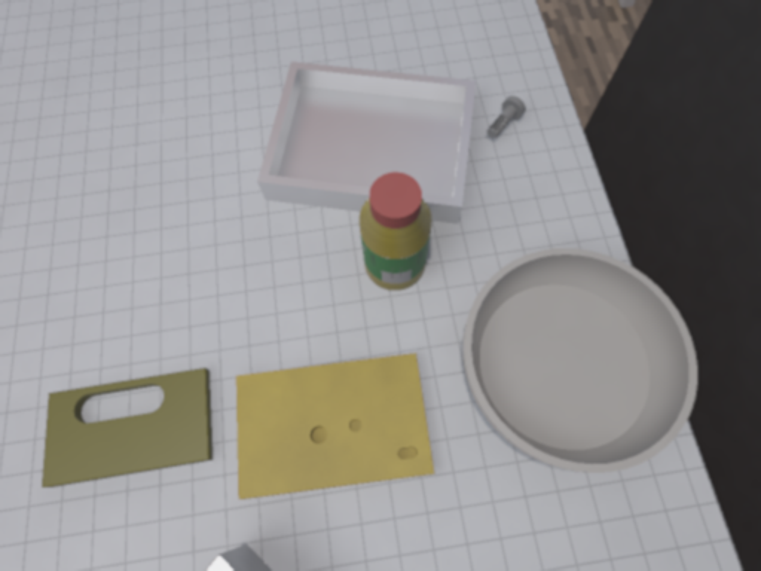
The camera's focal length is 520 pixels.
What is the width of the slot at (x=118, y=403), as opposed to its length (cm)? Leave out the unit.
2

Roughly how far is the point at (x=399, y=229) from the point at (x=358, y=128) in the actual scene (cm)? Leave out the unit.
15

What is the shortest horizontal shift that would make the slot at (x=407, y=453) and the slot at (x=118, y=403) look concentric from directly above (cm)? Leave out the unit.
19

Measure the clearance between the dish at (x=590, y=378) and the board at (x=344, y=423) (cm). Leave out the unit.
3

